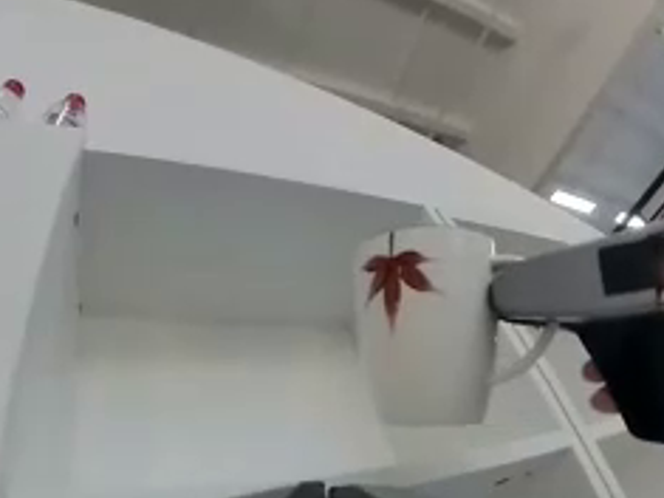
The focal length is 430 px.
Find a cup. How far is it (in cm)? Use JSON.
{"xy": [422, 281], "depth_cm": 19.8}
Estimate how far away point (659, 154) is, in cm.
526.3
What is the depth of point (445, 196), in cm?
131.3
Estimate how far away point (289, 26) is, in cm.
446.5
